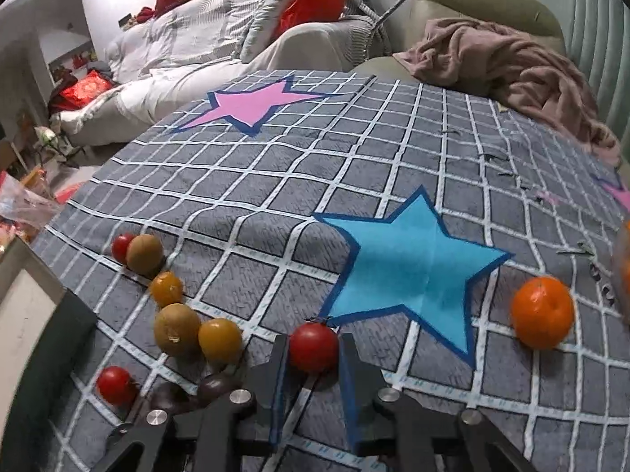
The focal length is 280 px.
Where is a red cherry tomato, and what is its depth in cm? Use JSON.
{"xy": [313, 346], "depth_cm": 11.5}
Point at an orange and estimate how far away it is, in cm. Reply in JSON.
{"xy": [542, 312], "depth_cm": 10.0}
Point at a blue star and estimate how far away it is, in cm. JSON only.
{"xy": [413, 269], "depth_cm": 14.6}
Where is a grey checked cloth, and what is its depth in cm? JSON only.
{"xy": [409, 148], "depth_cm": 22.8}
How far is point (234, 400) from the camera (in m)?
0.075
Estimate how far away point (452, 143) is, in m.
0.234
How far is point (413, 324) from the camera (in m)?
0.133
